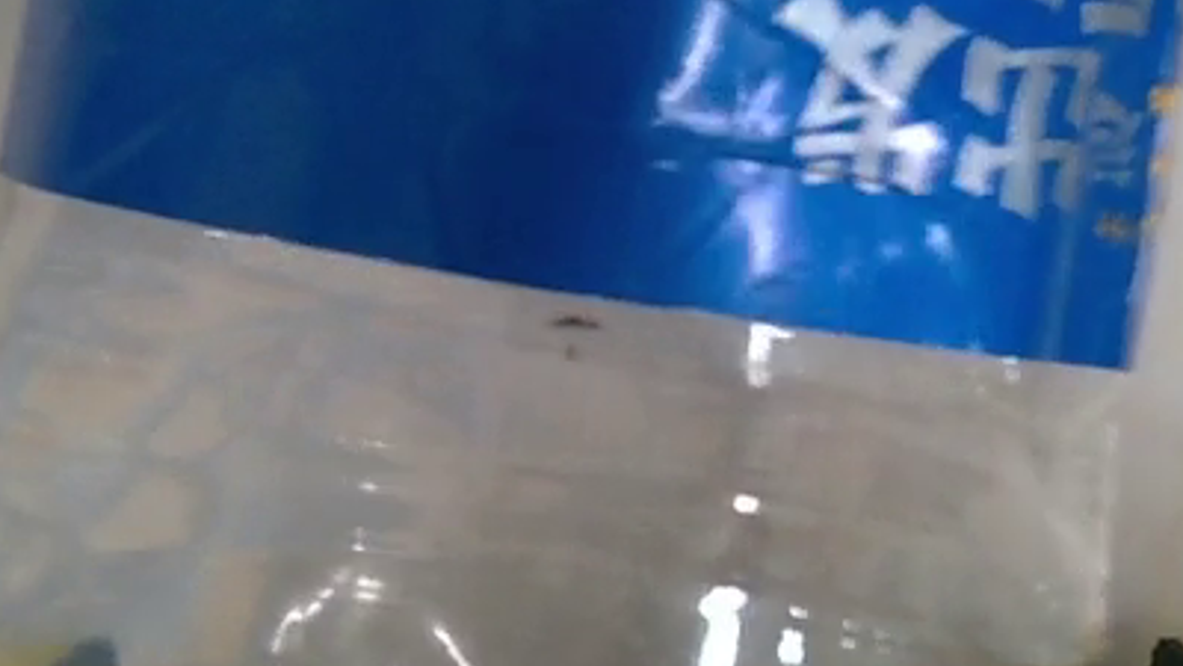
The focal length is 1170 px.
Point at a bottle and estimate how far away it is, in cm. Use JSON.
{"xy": [569, 427], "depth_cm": 9.8}
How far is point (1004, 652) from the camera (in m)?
0.091
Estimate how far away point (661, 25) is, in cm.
4.5
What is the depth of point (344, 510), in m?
0.097
